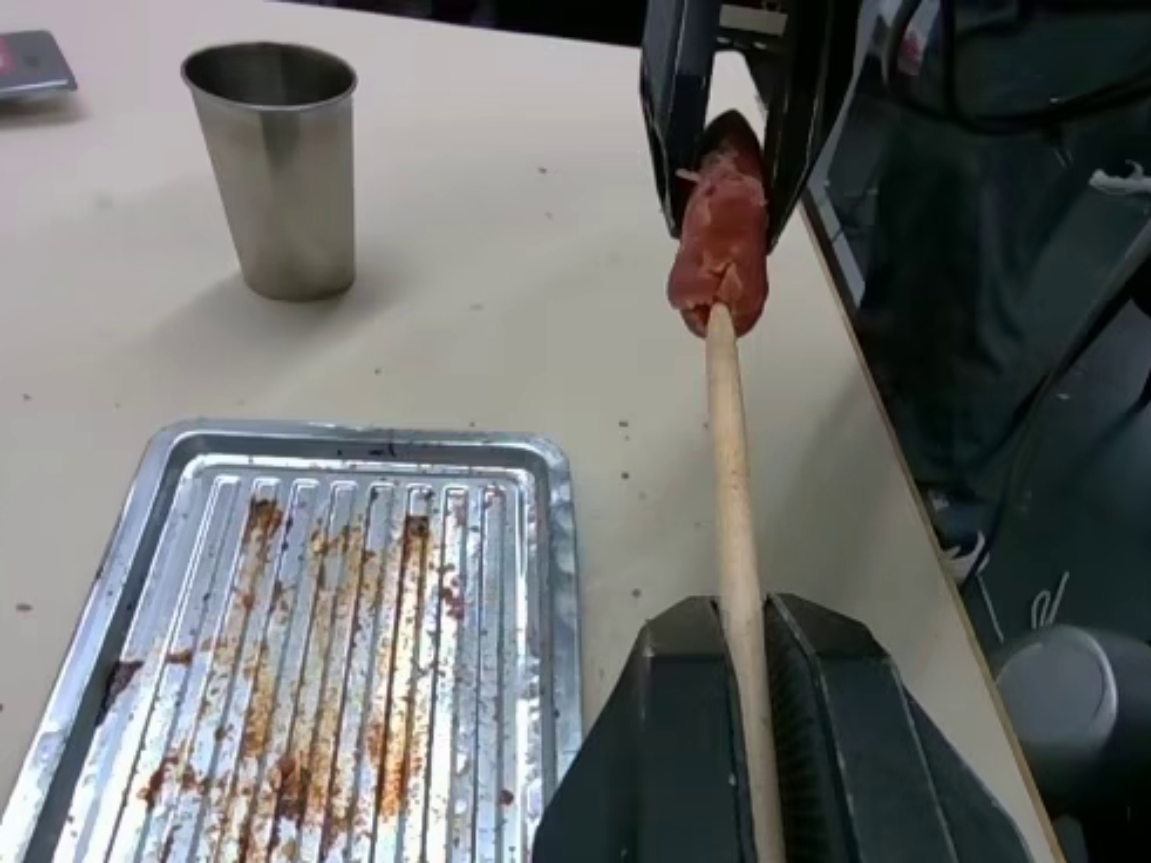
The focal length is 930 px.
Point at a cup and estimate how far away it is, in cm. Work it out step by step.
Position in the image: (296, 118)
Edges: (214, 171), (352, 171)
Apparent size = 352 − 214 = 138 px
Real size ≈ 5.2 cm
Distance = focal length × real size / apparent size = 930 × 5.2 / 138 = 35.0 cm
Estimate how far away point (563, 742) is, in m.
0.25
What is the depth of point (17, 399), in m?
0.33
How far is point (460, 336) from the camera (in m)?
0.39
